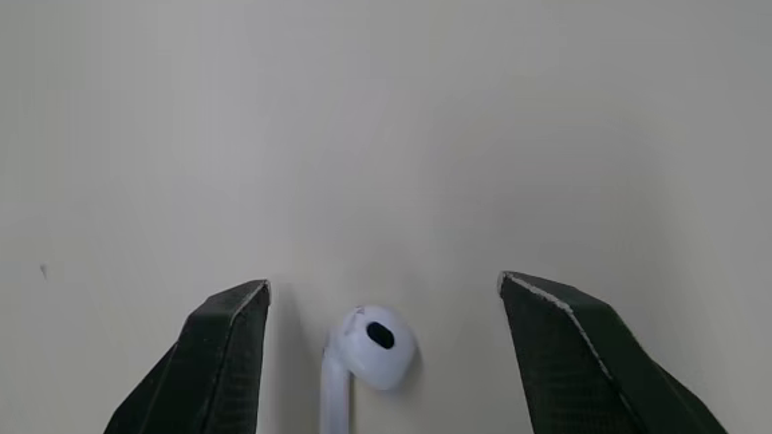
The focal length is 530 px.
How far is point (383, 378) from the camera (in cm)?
10.4
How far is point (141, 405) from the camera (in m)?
0.065
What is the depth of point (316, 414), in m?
0.110
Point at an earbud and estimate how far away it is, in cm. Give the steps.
Position in the image: (374, 346)
Endpoints: (320, 410), (400, 318)
Apparent span = sqrt((400 - 320)^2 + (410 - 318)^2) = 122 px
Real span: about 2.5 cm
Depth = focal length * real span / apparent span = 530 * 2.5 / 122 = 10.9 cm
